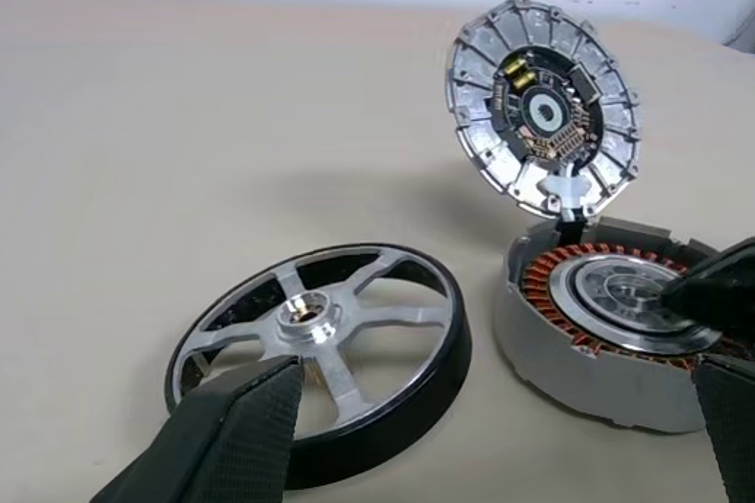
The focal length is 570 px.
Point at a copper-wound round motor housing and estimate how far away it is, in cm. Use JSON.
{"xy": [617, 365], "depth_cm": 15.7}
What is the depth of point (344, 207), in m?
0.269
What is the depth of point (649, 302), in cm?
18.6
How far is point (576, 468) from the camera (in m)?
0.159
